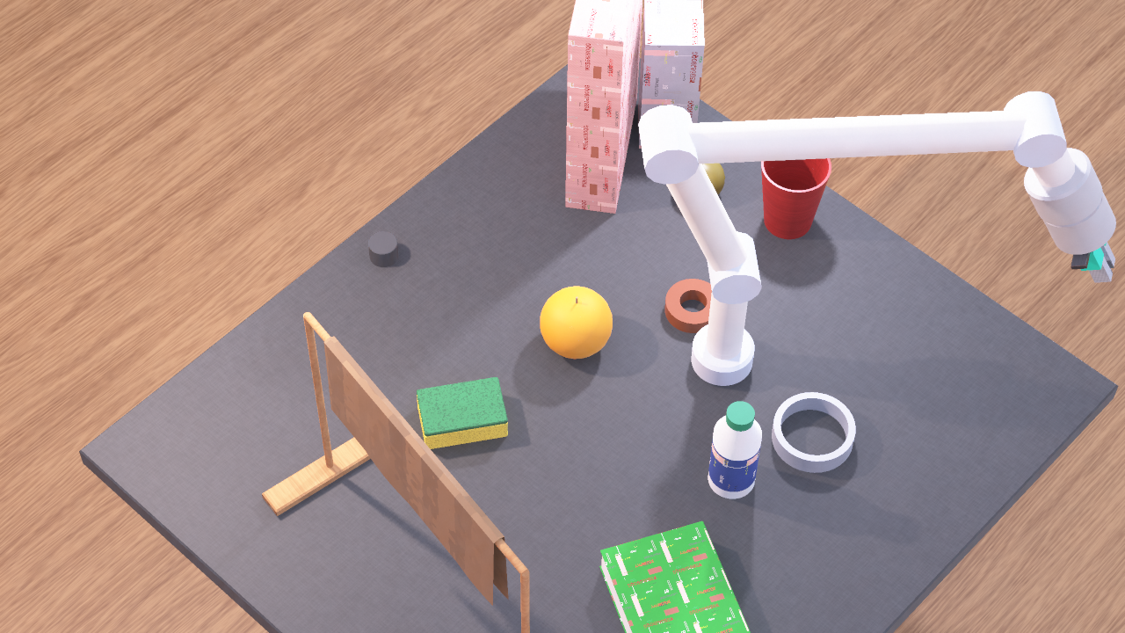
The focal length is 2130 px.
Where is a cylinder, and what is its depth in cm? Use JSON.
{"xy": [383, 249], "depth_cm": 252.0}
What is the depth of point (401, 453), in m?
2.076
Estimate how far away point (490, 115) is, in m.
3.543
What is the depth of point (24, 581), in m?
3.028
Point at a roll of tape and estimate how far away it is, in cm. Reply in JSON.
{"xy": [685, 294], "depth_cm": 250.2}
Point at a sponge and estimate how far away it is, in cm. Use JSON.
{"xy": [462, 412], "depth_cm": 237.8}
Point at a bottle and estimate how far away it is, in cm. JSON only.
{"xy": [735, 452], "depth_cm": 228.0}
